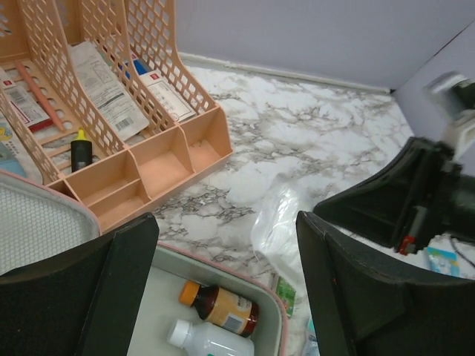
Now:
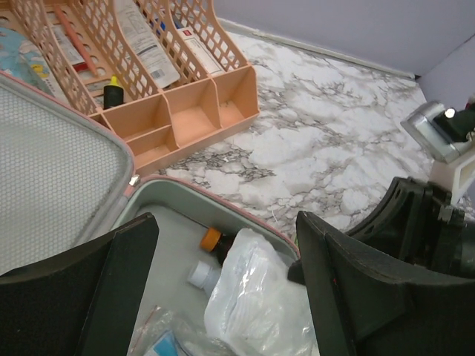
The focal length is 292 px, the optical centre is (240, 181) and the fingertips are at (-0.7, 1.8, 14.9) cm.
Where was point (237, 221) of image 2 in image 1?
[213, 274]
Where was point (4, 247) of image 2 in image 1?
out of view
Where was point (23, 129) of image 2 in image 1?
out of view
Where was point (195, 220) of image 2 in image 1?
[172, 272]
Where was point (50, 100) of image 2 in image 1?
[5, 175]
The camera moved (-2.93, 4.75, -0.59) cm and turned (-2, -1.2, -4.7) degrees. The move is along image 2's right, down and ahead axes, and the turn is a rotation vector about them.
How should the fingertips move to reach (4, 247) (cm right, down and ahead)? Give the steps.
In image 1: out of view, so can't triangulate
Estimated depth ≈ 24.1 cm
Right of the camera ≈ -19.7 cm
Down from the camera ≈ 5.5 cm
Offset = (right, down, depth) − fingertips = (-19.7, 5.5, 24.1) − (-0.7, 1.8, 14.9) = (-19.0, 3.7, 9.2) cm
Between the fingers? no
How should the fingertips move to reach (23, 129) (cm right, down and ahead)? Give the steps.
In image 1: out of view, so can't triangulate
Estimated depth ≈ 27.2 cm
Right of the camera ≈ -20.5 cm
Down from the camera ≈ -5.0 cm
Offset = (right, down, depth) − fingertips = (-20.5, -5.0, 27.2) − (-0.7, 1.8, 14.9) = (-19.8, -6.8, 12.3) cm
Between the fingers? no
